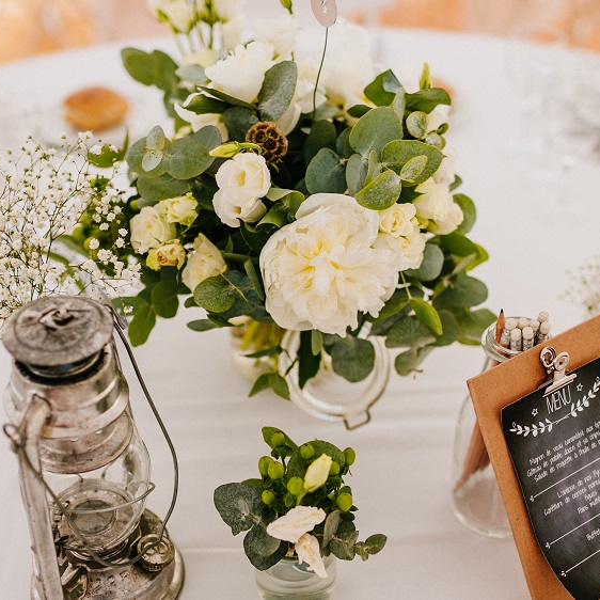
**Find the real distance, not the image one, between the glass jar with pencils seen at <470, 439> and the glass vase seen at <334, 385>.**
6.9 inches.

**Ranking the wine glass seen at <575, 116> and the glass jar with pencils seen at <470, 439> by distance from the camera, which comes out farther?**
The wine glass.

**Estimate the actual length of the glass jar with pencils seen at <470, 439>.**
7.6 inches.

